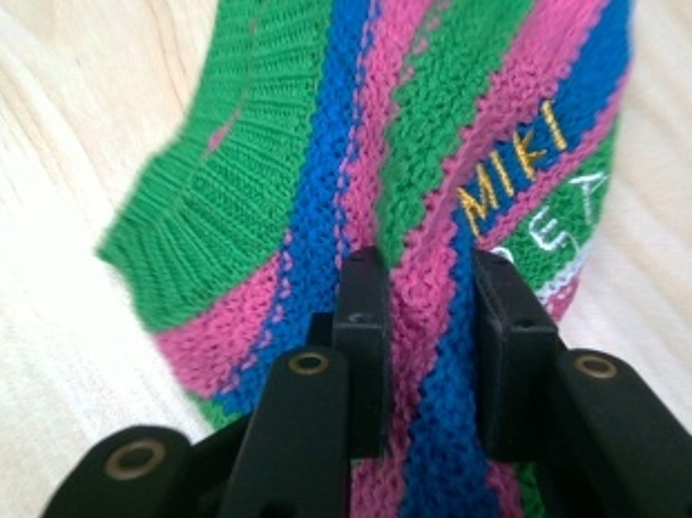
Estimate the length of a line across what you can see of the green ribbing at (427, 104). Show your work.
Physical size ≈ 1.4 cm
Opposite edges: (398, 89), (463, 124)
Size in the image = √((463 - 398)² + (124 - 89)²) = 74 px
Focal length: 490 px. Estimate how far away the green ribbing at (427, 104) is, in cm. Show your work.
Distance from the camera = focal length × physical size / size in the image = 490 × 1.4 / 74 = 9.3 cm
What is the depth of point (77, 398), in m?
0.118
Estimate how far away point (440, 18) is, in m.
0.096
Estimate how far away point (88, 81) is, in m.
0.133
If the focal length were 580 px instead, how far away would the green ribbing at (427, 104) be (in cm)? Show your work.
Distance from the camera = focal length × physical size / size in the image = 580 × 1.4 / 74 = 11.0 cm
